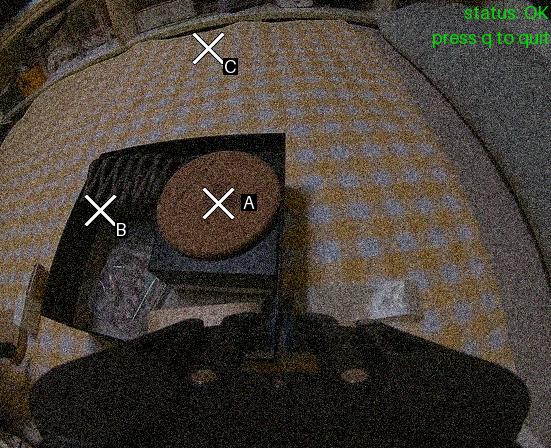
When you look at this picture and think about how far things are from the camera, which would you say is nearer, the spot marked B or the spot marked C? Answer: the spot marked B
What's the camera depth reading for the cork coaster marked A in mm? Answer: 179 millimetres
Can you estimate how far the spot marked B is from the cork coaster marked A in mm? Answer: 120 millimetres
